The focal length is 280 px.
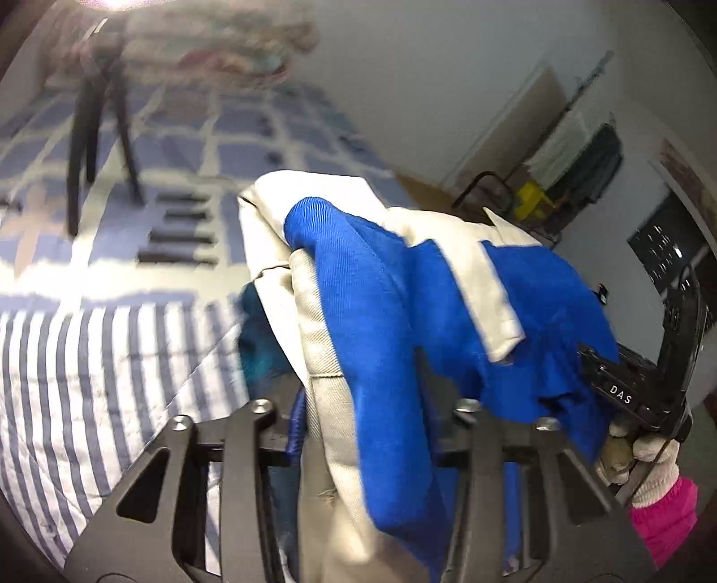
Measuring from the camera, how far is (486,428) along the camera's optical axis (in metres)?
0.064

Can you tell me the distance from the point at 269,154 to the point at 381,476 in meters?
0.443

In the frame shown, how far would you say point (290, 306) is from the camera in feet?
0.380

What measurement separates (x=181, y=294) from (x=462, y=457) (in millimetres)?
213

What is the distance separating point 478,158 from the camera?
1725 millimetres

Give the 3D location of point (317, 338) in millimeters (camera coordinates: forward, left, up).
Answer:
(99, 15, -20)

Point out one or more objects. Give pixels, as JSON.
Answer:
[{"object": "bed", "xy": [89, 358]}, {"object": "blue-and-cream jacket", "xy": [394, 314]}]

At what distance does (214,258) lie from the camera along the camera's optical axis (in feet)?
0.745

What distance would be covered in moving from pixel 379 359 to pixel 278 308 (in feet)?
0.168

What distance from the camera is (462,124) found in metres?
1.430

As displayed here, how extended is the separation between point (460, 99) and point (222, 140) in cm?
147.6

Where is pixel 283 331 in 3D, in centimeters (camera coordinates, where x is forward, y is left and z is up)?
(11.0, 3.1, -2.0)

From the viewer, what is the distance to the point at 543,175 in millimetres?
1453

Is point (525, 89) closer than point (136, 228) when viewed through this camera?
No

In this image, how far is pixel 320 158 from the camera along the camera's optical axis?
47.2 cm

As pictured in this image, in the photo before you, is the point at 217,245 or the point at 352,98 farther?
the point at 352,98

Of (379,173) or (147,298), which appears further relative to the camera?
(379,173)

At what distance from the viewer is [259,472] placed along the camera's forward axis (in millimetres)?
52
